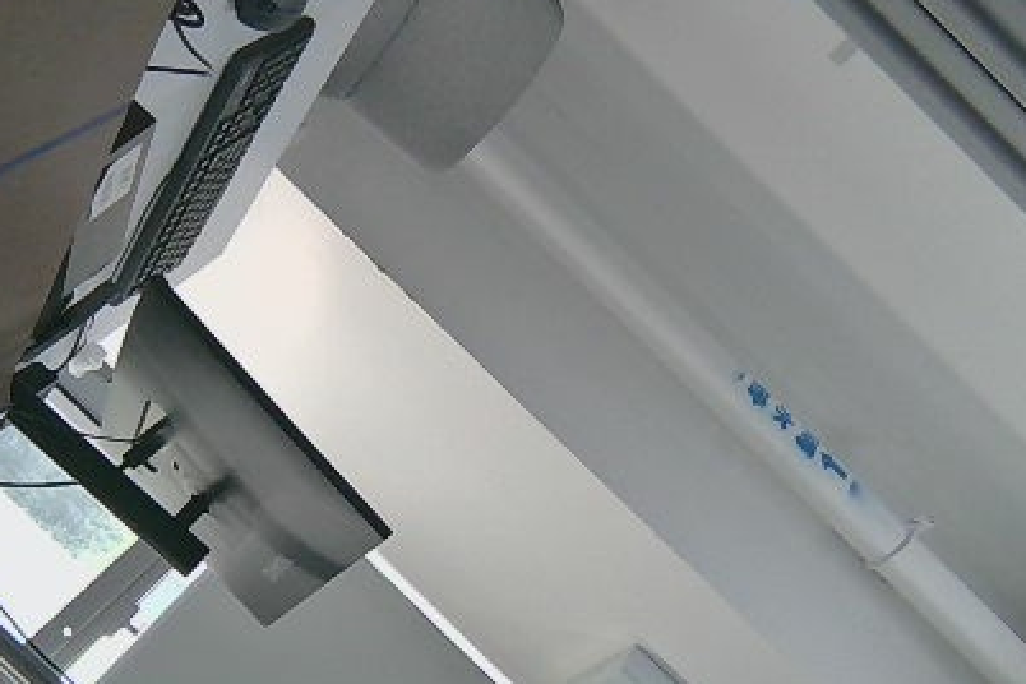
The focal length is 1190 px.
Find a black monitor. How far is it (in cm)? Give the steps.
Pixel: (200, 463)
Edges: (112, 377), (310, 594)
Size in the image = sqrt((310 - 112)**2 + (594 - 377)**2) = 294 px
True size ~ 31.1 cm
Depth = focal length * true size / size in the image = 1190 * 31.1 / 294 = 125.9 cm
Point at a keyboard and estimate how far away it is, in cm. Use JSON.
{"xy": [256, 72], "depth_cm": 125.0}
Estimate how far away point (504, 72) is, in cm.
211.2
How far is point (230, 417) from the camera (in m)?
1.109
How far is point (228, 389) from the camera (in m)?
1.080
